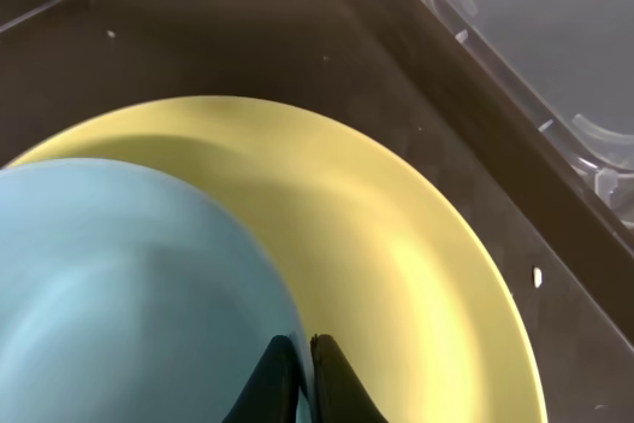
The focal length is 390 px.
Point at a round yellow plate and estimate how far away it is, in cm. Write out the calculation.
Position in the image: (379, 253)
Edges: (127, 108), (540, 391)
Size in pixels = √((540 - 127)² + (391 - 108)²) = 501 px
Physical size ≈ 14.6 cm
Distance from the camera = focal length · physical size / size in pixels = 390 · 14.6 / 501 = 11.4 cm
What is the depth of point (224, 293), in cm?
12.4
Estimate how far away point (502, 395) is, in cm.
11.0
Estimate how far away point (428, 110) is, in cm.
14.5
